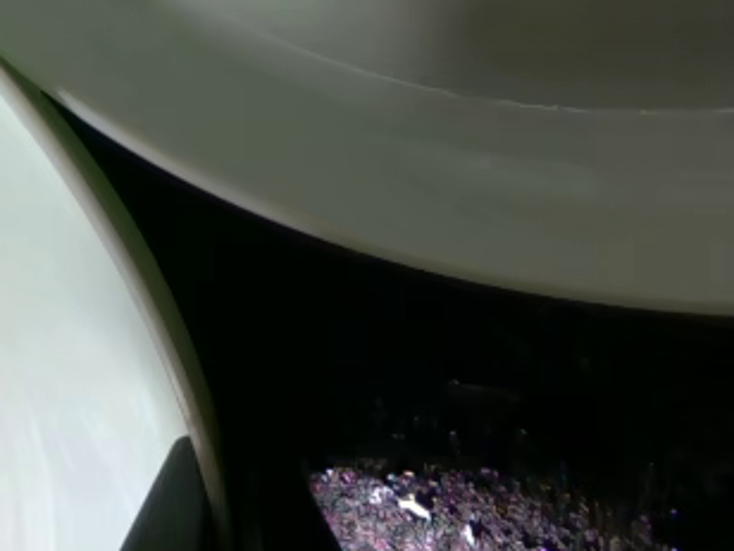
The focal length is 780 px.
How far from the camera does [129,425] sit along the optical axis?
3.86 inches

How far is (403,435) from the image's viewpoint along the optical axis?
10.2 centimetres

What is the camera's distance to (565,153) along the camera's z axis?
0.269 feet

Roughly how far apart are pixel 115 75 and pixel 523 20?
0.147ft

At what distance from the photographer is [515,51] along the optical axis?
81mm

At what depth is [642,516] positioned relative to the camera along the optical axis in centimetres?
10.0

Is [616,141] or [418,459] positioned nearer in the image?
[616,141]

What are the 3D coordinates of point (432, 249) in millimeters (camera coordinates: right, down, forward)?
(6, -3, 82)

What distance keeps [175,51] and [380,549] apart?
0.229 ft

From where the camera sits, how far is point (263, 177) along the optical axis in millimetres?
84

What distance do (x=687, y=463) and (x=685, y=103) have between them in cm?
4.1

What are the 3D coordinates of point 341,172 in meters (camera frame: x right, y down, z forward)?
(-0.003, -0.011, 0.084)

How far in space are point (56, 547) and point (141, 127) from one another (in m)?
0.064

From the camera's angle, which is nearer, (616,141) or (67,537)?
(616,141)

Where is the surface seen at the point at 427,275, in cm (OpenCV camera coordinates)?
(0.7, 0.0, 9.6)

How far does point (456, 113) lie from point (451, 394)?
1.38 inches

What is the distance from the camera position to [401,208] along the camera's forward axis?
0.083m

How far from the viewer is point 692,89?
7.9 cm

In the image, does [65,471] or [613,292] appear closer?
[613,292]

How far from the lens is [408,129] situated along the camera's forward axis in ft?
0.276

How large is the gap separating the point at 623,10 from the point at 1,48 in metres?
0.067
